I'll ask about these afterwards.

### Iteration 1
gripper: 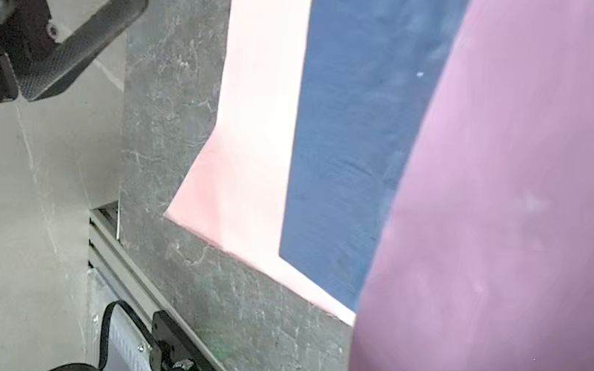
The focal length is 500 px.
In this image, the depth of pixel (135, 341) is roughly 594 millimeters.
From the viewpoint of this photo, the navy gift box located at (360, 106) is 196 millimeters away.
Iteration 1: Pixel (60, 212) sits 686 millimeters from the camera.
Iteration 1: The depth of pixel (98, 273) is 684 millimeters.

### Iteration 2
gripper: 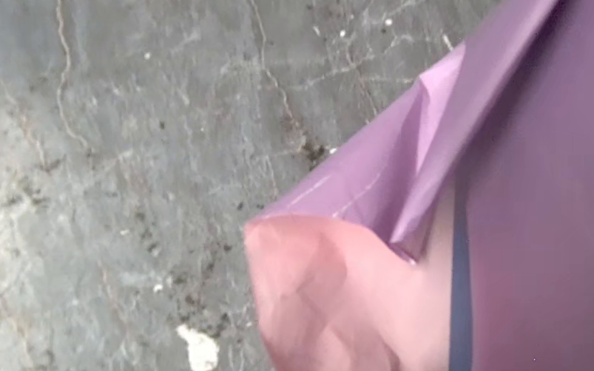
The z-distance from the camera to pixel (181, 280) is 134 millimeters.

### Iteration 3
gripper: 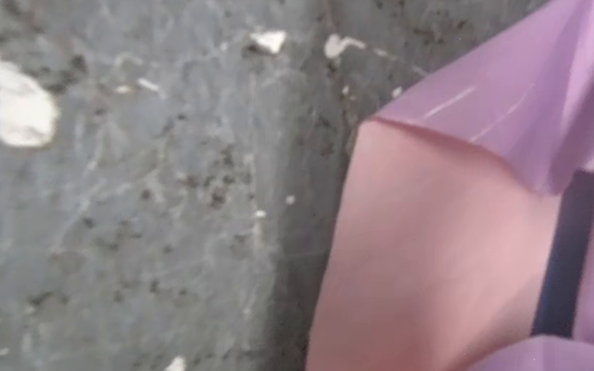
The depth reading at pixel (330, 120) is 94 millimeters.

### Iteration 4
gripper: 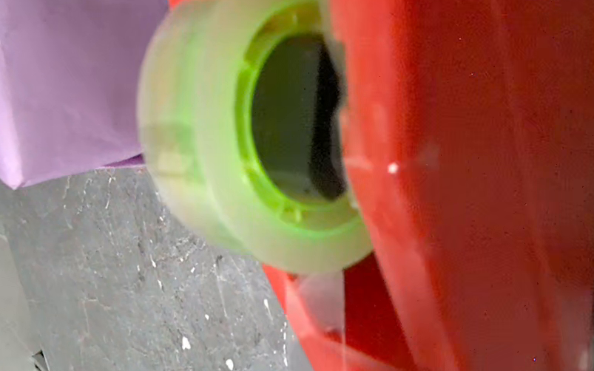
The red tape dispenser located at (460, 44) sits 69 millimeters from the camera.
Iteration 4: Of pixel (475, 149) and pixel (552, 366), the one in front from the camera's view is pixel (475, 149).
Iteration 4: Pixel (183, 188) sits 81 millimeters from the camera.
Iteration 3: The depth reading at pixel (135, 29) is 82 millimeters.
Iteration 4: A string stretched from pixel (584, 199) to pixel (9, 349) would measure 857 millimeters.
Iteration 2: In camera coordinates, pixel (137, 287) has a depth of 134 millimeters.
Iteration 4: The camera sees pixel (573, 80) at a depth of 89 millimeters.
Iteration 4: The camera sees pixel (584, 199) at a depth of 98 millimeters.
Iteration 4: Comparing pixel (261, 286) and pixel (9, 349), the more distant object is pixel (9, 349).
